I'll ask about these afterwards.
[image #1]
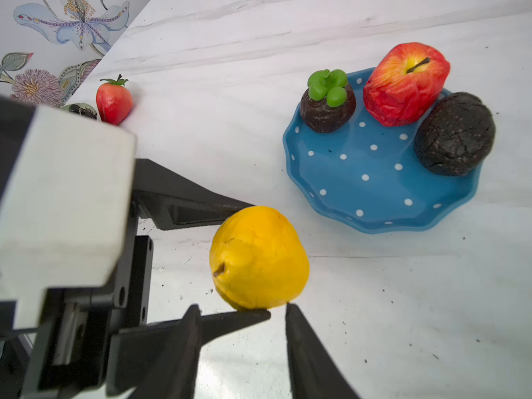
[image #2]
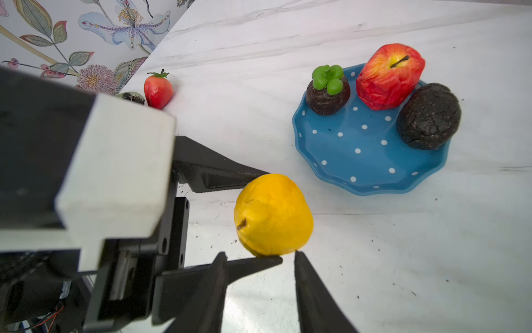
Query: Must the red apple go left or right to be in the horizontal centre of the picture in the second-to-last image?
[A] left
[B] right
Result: A
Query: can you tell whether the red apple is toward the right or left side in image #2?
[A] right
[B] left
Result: A
